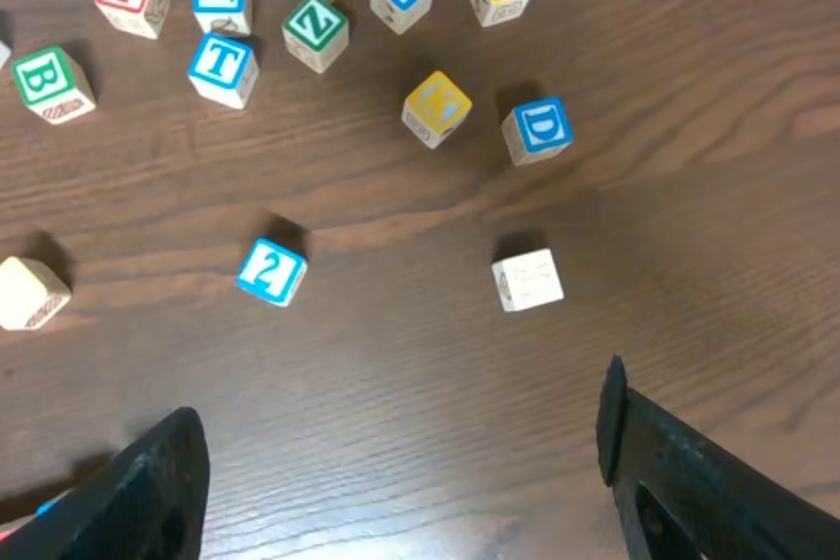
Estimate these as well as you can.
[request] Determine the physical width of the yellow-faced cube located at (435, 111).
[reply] Approx. 3.8 cm
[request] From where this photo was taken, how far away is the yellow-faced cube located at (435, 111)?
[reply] Approx. 34.6 cm
